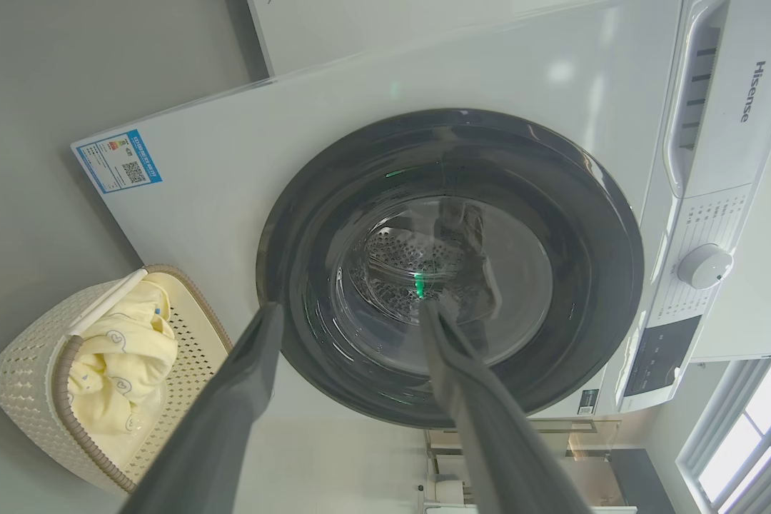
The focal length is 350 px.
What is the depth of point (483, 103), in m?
0.350
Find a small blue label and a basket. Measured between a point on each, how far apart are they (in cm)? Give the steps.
Small blue label: at (116, 158), depth ≈ 42.6 cm
Basket: at (31, 368), depth ≈ 30.9 cm
Difference across the image ≈ 23.2 cm
Depth difference = 42.6 - 30.9 = 11.7 cm
Distance = sqrt(difference across the image^2 + depth difference^2) = sqrt(23.2^2 + 11.7^2) = 26.0 cm
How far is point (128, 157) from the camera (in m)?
0.424
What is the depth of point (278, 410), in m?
0.646
